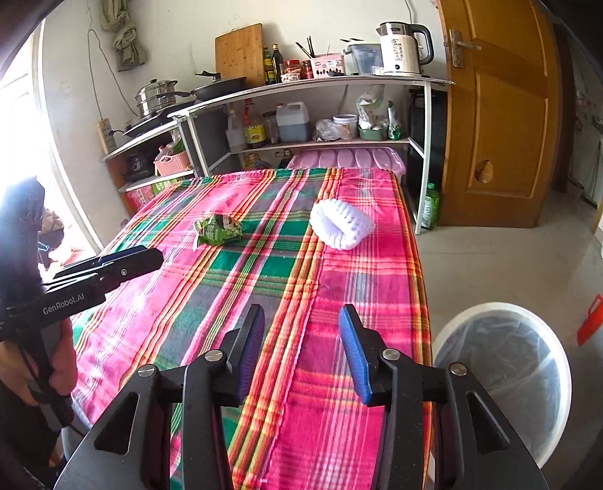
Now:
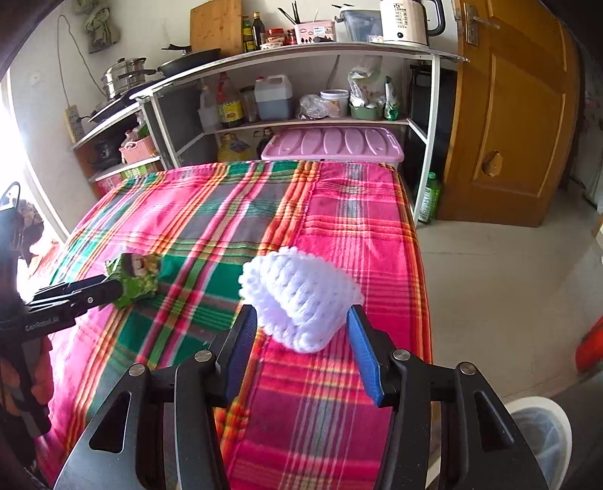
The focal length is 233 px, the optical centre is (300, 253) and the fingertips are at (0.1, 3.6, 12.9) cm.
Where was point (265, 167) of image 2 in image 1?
[303, 172]
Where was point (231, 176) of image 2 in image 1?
[279, 178]
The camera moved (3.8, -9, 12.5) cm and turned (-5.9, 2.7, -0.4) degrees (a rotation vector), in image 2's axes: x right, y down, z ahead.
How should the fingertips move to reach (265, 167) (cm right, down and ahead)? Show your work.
In image 1: (303, 172)
Lens distortion: too large to triangulate
Depth ≈ 31.6 cm
Right of the camera ≈ -5.0 cm
Down from the camera ≈ -12.4 cm
Offset = (right, down, depth) − fingertips = (-5.0, -12.4, 31.6) − (0.1, 3.6, 12.9) = (-5.1, -16.0, 18.7) cm
Between the fingers? no
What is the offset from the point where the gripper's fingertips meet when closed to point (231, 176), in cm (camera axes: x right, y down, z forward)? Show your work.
In image 1: (279, 178)
Lens distortion: too large to triangulate
Depth ≈ 32.0 cm
Right of the camera ≈ -10.1 cm
Down from the camera ≈ -11.4 cm
Offset = (right, down, depth) − fingertips = (-10.1, -11.4, 32.0) − (0.1, 3.6, 12.9) = (-10.2, -15.0, 19.1) cm
Between the fingers? no
